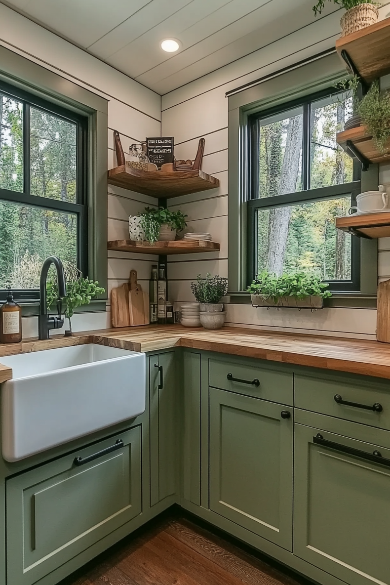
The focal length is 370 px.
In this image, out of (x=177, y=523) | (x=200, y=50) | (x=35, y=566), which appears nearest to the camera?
(x=35, y=566)

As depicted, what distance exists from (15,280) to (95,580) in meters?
1.48

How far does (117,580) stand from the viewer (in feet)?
4.96

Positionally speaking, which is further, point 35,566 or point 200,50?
point 200,50

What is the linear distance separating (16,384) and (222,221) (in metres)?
1.69

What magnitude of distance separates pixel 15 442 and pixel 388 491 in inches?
50.5

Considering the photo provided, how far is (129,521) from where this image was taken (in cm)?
168

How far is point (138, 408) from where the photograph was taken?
65.5 inches

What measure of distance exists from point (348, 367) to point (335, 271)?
2.92 ft

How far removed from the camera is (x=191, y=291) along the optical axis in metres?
2.66

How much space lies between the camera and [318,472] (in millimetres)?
1433

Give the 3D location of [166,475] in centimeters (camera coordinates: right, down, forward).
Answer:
(-15, 95, 188)

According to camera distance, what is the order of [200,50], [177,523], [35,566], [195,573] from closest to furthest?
[35,566] < [195,573] < [177,523] < [200,50]

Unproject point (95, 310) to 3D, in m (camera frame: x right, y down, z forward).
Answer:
(-0.63, 0.11, 2.30)

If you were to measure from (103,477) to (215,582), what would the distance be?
641 millimetres

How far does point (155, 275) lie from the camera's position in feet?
8.84

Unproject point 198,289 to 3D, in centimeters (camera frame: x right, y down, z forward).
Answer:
(2, -2, 243)

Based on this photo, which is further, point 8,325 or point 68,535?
point 8,325

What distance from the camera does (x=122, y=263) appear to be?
8.27ft

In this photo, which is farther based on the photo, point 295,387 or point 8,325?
point 8,325

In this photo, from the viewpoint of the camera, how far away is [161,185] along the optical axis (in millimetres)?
2515

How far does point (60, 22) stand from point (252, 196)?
1454mm

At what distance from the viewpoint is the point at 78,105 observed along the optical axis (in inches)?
88.8
